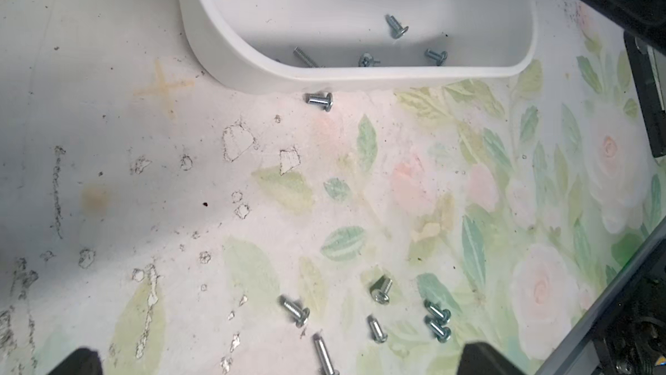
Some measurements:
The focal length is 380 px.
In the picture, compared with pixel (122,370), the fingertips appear higher.
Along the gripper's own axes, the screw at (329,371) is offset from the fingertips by 2.7 cm to the right, 12.9 cm down and 7.8 cm forward.
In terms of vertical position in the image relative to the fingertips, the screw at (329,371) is further down.
